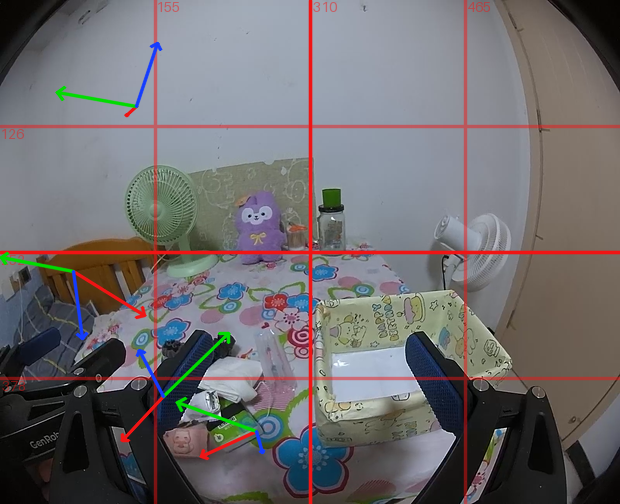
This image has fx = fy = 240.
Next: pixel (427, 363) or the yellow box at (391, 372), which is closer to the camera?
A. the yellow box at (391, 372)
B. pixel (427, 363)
B. pixel (427, 363)
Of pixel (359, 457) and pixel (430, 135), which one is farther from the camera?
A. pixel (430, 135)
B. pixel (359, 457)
A. pixel (430, 135)
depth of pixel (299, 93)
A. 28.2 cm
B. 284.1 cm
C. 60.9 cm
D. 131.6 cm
C. 60.9 cm
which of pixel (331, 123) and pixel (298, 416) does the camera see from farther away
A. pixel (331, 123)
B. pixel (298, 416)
A. pixel (331, 123)
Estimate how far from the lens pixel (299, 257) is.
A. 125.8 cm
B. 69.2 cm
B. 69.2 cm
